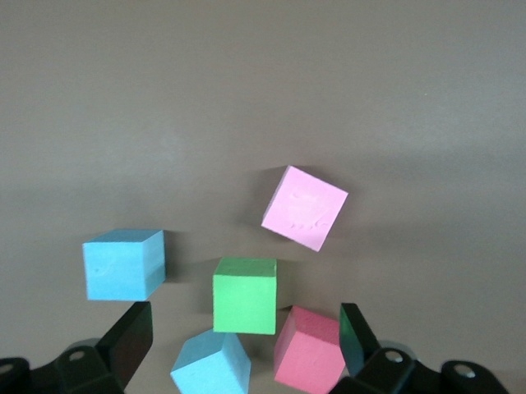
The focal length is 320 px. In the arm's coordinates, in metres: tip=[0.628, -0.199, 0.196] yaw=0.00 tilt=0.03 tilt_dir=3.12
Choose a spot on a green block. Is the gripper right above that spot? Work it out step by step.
Green block: pixel (245, 295)
Where the gripper would land: (262, 239)
Gap right in the picture: about -0.015 m
Gap up in the picture: about -0.045 m
Picture right, in the arm's axes = (cos(yaw), sin(yaw)) = (cos(0.00), sin(0.00)) = (1.000, 0.000)
Picture up, in the arm's axes = (-sin(yaw), cos(yaw)) = (0.000, 1.000)
Move = gap right * picture right + gap up * picture up = -0.015 * (1.000, 0.000) + (-0.045) * (0.000, 1.000) = (-0.015, -0.045) m
Goal = tip + move = (0.628, -0.199) + (-0.015, -0.045) = (0.613, -0.244) m
Distance to move = sqrt((-0.015)^2 + (-0.045)^2) = 0.047 m
Lined up (within 0.02 m)? 0.047 >= 0.02, so no
